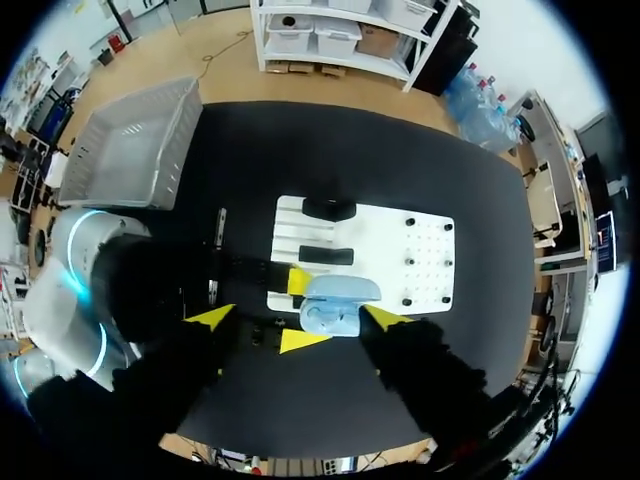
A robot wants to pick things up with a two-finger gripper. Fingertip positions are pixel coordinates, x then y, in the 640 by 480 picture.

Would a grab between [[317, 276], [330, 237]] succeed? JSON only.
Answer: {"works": true}

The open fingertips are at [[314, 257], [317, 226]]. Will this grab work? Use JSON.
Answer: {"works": false, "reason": "finger_hits_object"}

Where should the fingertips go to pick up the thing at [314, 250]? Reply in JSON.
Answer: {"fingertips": [[322, 272], [324, 240]]}

